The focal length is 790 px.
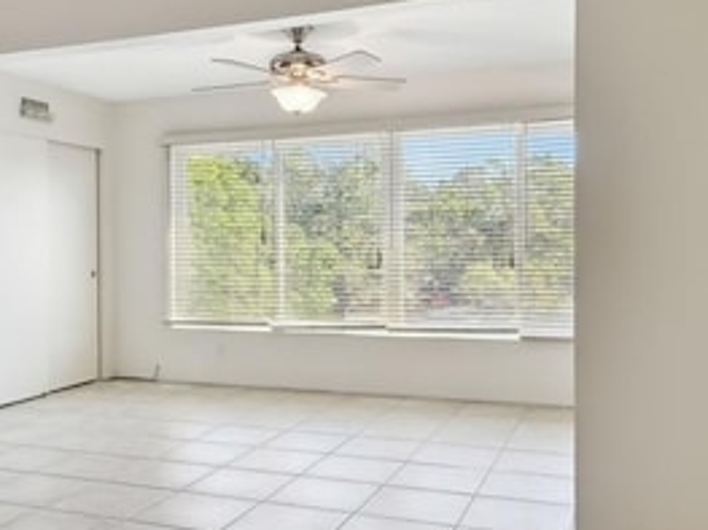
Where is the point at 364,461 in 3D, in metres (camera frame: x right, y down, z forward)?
(0.04, 1.07, 4.48)

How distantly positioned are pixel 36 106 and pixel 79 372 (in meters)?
2.31

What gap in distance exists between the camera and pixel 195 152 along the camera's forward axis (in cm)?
669

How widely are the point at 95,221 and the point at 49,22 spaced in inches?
138

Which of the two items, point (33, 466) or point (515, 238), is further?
point (515, 238)

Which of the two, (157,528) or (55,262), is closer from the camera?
(157,528)

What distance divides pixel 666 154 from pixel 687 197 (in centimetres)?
16

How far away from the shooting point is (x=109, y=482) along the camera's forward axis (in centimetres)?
400

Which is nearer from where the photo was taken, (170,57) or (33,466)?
(33,466)

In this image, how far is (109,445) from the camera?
4.74 m

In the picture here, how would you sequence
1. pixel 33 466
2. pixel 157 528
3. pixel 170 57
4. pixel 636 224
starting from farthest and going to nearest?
pixel 170 57
pixel 33 466
pixel 157 528
pixel 636 224

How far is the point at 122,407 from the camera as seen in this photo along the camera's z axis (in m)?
5.81

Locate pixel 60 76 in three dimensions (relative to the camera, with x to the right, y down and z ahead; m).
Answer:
(-2.28, -1.46, 5.80)

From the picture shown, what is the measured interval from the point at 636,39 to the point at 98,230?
5.27 meters

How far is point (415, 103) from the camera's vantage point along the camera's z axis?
19.8 feet

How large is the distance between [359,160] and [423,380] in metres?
1.77

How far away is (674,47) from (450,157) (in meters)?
3.27

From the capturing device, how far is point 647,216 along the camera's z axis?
9.35ft

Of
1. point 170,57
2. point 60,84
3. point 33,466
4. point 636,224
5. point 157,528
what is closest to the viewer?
point 636,224

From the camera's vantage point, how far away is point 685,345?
9.30ft

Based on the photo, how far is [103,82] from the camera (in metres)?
5.96

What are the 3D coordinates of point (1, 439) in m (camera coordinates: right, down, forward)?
(-2.21, 1.08, 4.83)

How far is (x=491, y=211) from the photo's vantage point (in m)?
5.95
